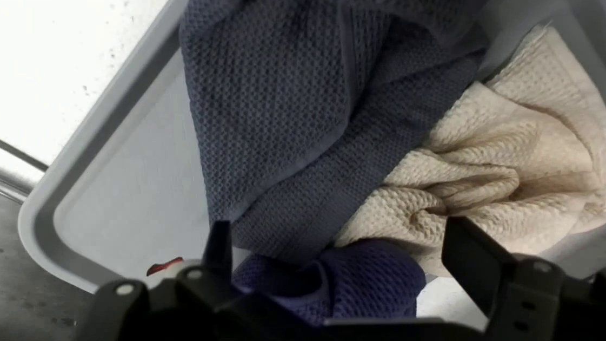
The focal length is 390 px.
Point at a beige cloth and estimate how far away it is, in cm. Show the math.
Pixel: (506, 168)
Opposite edges: (436, 126), (546, 248)
Apparent size = sqrt((546 - 436)^2 + (248 - 126)^2) = 164 px
Actual size: about 11.2 cm
Distance from the camera = focal length * actual size / apparent size = 390 * 11.2 / 164 = 26.6 cm
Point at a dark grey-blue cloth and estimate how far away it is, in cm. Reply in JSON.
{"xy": [326, 78], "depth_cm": 24.6}
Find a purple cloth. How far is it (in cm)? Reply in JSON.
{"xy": [361, 282], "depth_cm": 24.6}
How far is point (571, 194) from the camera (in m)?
0.25
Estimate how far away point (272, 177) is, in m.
0.28
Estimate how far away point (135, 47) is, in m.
0.23
